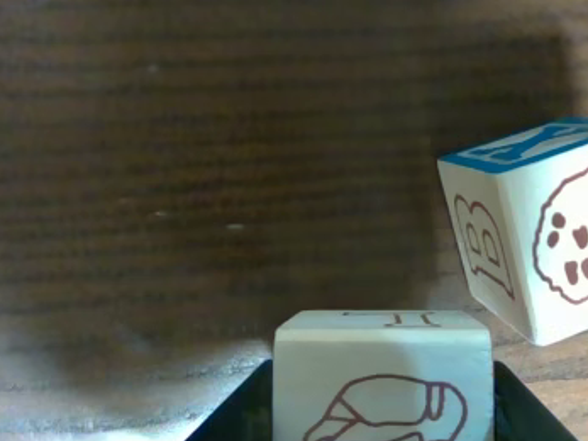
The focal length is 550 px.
(1) Relative to the camera, is the spot at pixel (571, 195) nearer than the spot at pixel (44, 240)?
[1] Yes [2] No
Solution: 1
(2) Please report the distance between the lens and the spot at pixel (26, 229).
[1] 7.3in [2] 2.3in [3] 1.3in [4] 4.1in
Solution: 4
(3) From where this photo was taken, how far away is the spot at pixel (349, 116)?
[1] 6.5in [2] 4.1in [3] 15.9in [4] 10.2in
Solution: 2
(4) How far back from the lens is the spot at pixel (92, 375)?
[1] 0.6in [2] 4.3in [3] 1.2in [4] 2.2in
Solution: 2
(5) depth from camera for the spot at pixel (234, 51)
[1] 4.0in [2] 15.4in [3] 7.8in
Solution: 1
